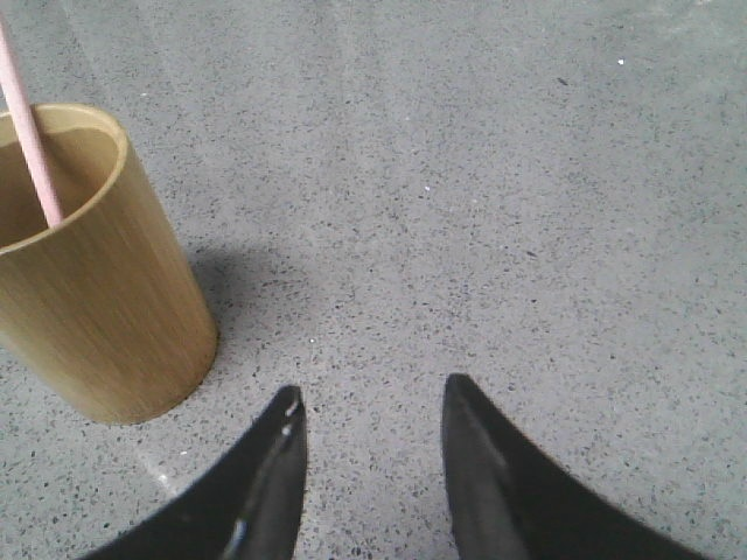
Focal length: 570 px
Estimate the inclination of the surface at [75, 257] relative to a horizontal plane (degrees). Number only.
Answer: 88
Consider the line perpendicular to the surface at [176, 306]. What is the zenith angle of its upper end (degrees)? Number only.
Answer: 89
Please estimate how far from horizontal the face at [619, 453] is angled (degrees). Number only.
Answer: 0
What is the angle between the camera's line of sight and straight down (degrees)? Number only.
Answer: 37
